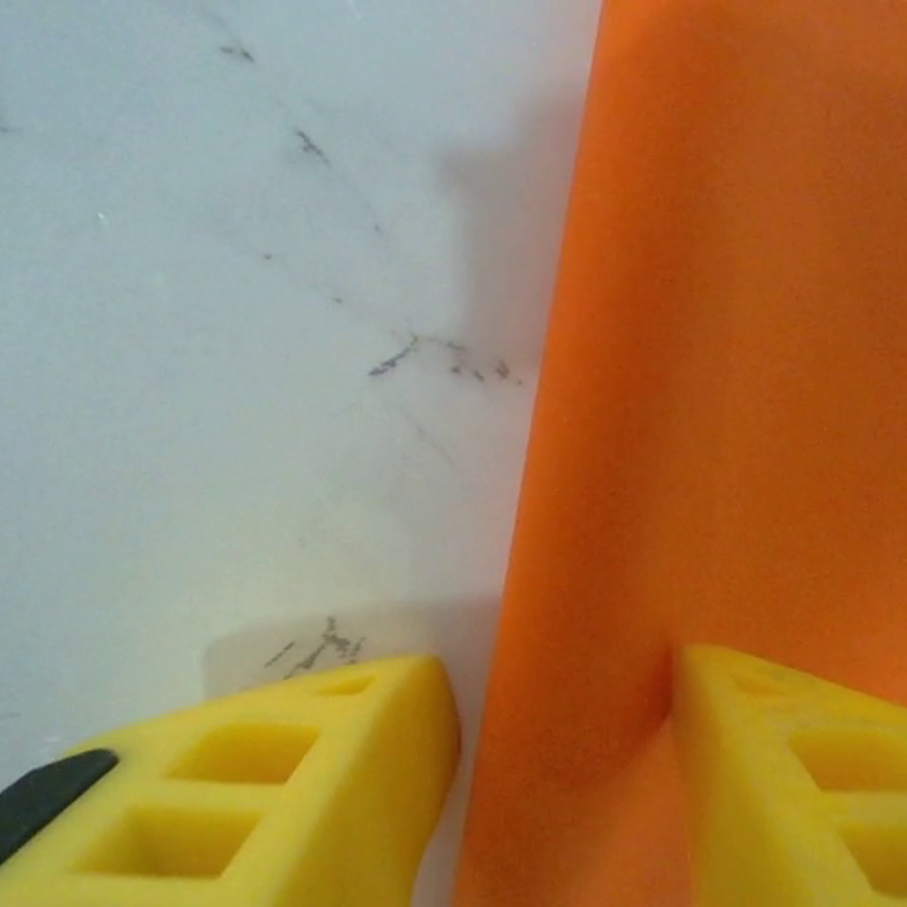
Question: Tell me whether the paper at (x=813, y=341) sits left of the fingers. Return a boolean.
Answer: False

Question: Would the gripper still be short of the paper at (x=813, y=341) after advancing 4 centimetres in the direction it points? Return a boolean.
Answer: False

